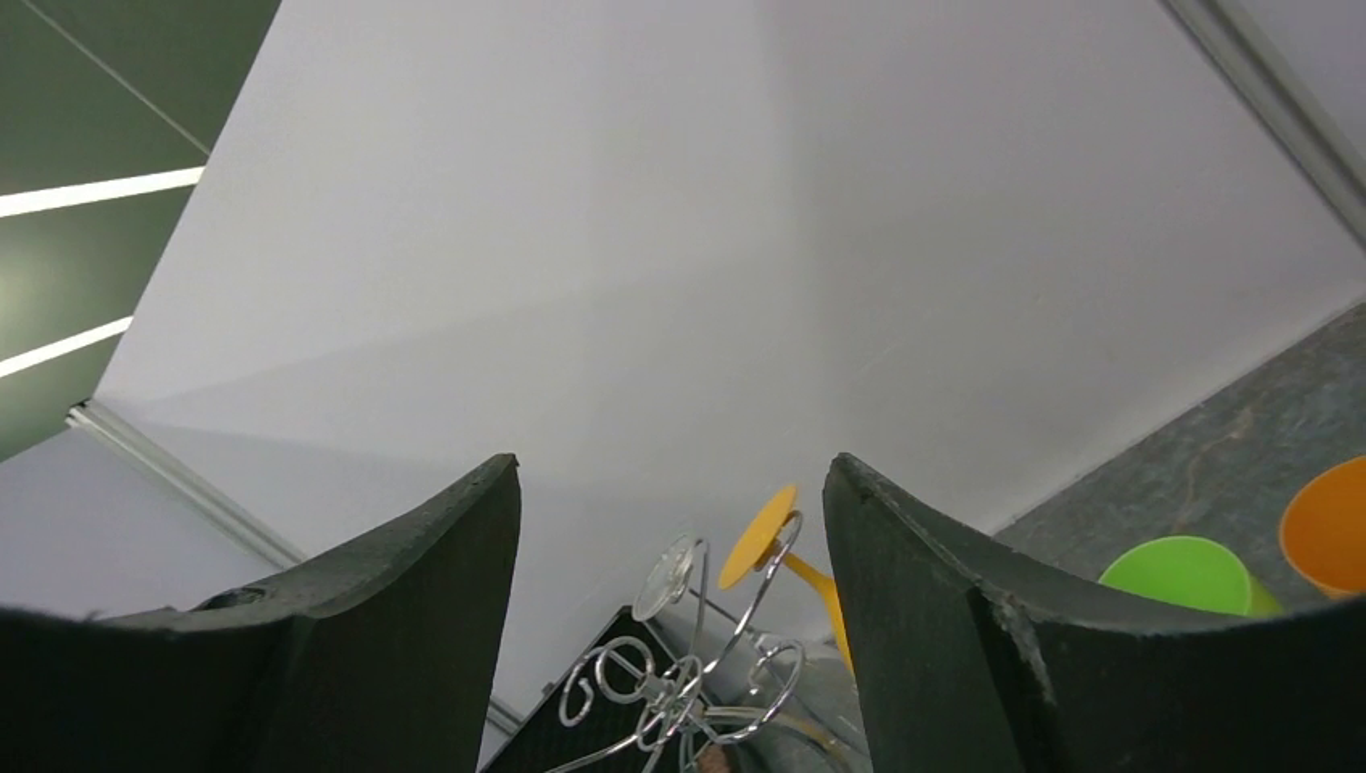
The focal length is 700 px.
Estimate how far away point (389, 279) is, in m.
0.803
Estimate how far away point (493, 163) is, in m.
0.720
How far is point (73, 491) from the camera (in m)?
0.888
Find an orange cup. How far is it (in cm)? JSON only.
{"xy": [1324, 514], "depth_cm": 35.0}
